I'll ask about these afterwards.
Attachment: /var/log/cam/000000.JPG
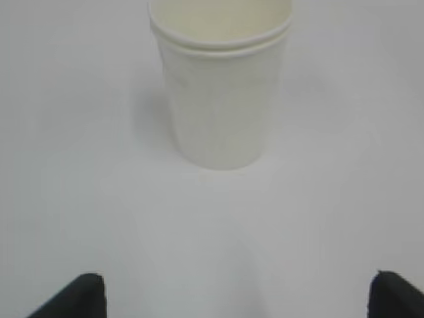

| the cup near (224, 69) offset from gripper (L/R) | 0.5 cm to the left. |
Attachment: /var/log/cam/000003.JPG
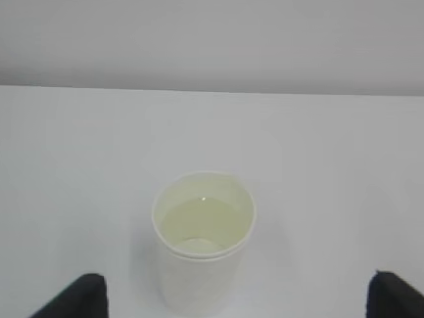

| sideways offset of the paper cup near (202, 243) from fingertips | 2.4 cm to the left. |
